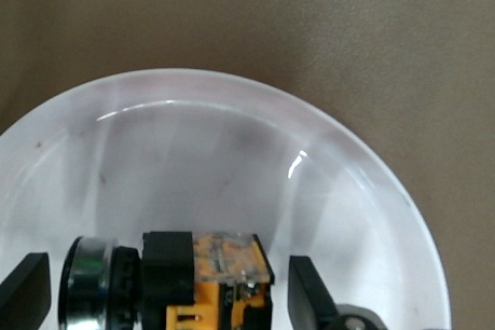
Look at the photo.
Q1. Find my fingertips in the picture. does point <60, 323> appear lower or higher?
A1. Lower

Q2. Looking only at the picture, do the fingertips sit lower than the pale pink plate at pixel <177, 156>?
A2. Yes

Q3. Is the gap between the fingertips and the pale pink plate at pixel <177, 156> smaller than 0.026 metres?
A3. No

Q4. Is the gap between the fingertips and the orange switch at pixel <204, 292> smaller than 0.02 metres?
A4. No

